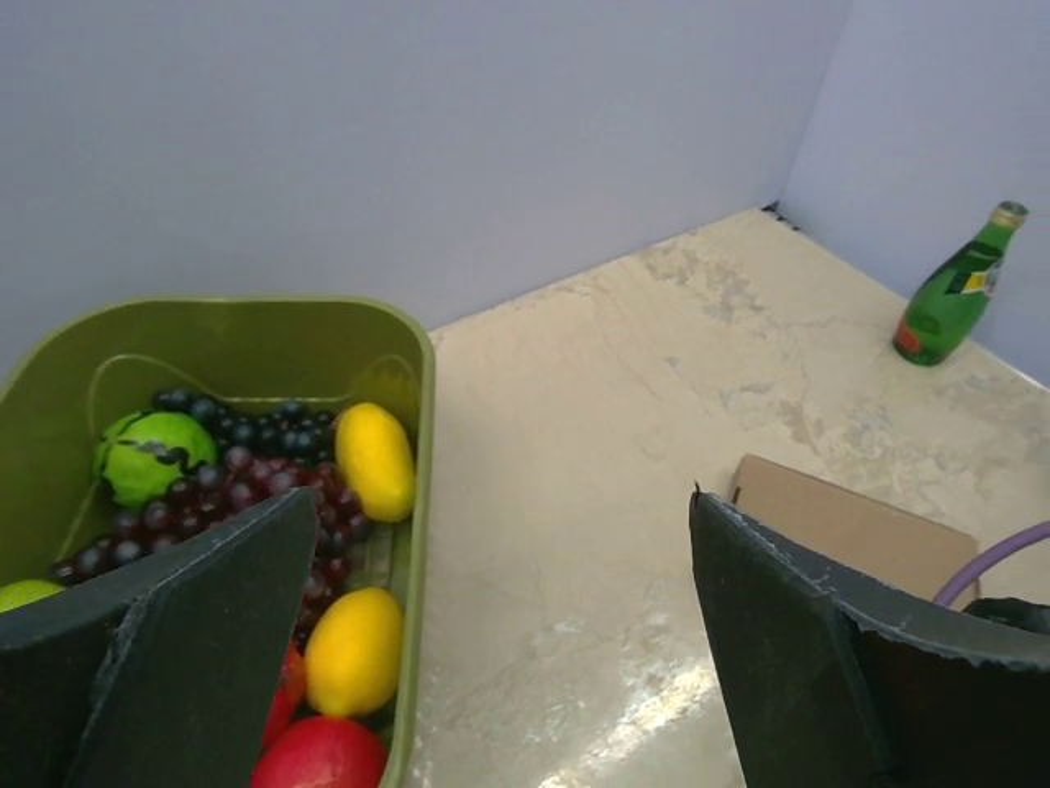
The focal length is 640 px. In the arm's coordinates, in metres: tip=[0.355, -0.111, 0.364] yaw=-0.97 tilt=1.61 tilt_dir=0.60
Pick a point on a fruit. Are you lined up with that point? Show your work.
Fruit: pixel (378, 460)
Where the gripper would land, going straight down: below the image
Gap right in the image ~ -0.095 m
Gap up in the image ~ 0.224 m
Image right, in the arm's axes = (cos(yaw), sin(yaw)) = (cos(-0.97), sin(-0.97)) = (0.565, -0.825)
Image up, in the arm's axes = (-sin(yaw), cos(yaw)) = (0.825, 0.565)
Move = gap right * image right + gap up * image up = -0.095 * (0.565, -0.825) + 0.224 * (0.825, 0.565) = (0.131, 0.205) m
Target = tip + move = (0.355, -0.111) + (0.131, 0.205) = (0.486, 0.094) m
Distance to move = sqrt(0.131**2 + 0.205**2) = 0.243 m
Lined up (within 0.02 m)? 0.243 >= 0.02, so no
